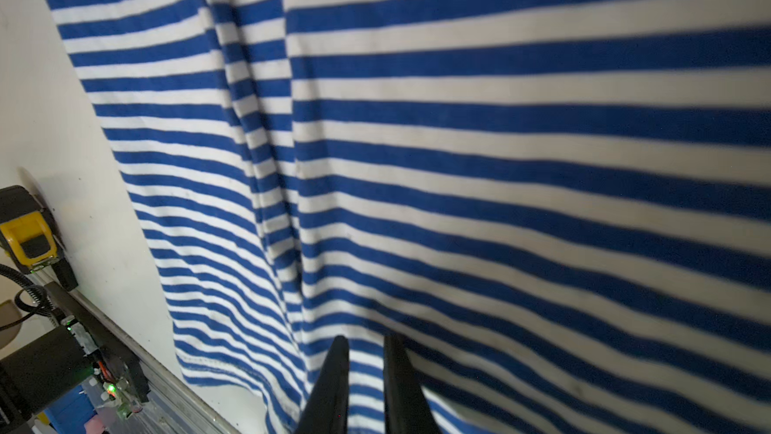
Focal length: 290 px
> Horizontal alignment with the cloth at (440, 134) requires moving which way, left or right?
right
